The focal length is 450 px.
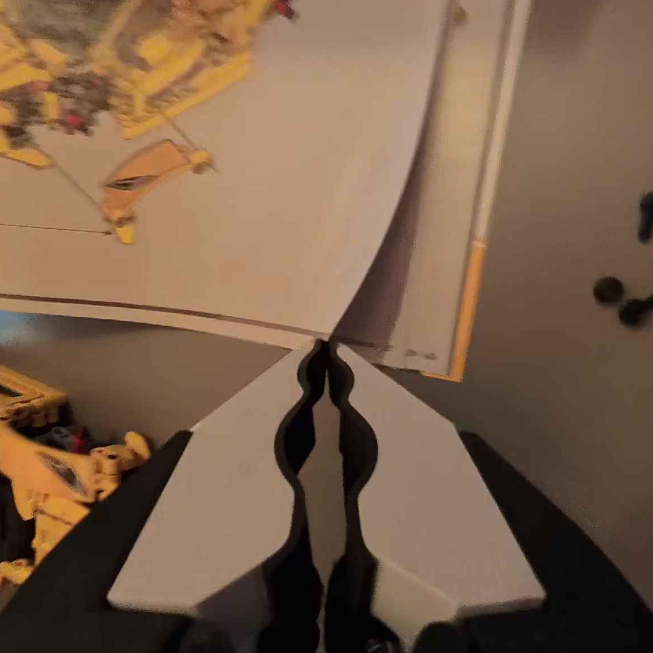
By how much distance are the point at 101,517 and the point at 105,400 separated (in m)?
0.199

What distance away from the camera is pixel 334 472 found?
19.4cm

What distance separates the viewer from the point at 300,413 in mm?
100

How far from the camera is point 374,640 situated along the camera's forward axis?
0.189 metres

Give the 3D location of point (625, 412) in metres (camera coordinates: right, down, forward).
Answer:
(0.099, 0.030, 0.146)

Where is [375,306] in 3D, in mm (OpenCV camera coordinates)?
(19, -6, 180)

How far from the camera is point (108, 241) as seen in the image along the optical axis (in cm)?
22.3

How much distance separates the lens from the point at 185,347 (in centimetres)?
22.4

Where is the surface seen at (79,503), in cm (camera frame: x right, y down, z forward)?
(-12.0, 8.8, 21.2)

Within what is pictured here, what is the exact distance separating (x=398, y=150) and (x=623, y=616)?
15.3cm

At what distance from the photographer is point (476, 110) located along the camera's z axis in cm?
16.0

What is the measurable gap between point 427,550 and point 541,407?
109 mm

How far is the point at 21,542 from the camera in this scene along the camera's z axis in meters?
0.231

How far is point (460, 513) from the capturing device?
73 mm

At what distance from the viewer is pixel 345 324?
0.609ft
